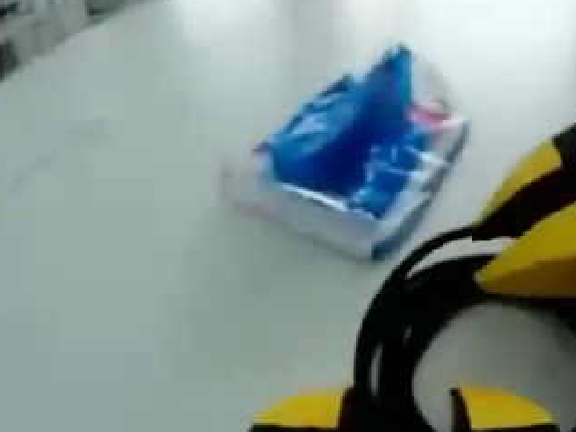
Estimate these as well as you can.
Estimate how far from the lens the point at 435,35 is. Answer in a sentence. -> By my estimate, the point at 435,35 is 37.4 cm from the camera.
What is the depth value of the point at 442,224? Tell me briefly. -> The depth of the point at 442,224 is 17.6 cm.
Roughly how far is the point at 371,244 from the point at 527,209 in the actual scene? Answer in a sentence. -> The 3D distance between the point at 371,244 and the point at 527,209 comes to 6.8 cm.
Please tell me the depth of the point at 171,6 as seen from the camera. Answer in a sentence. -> In this image, the depth of the point at 171,6 is roughly 71.1 cm.
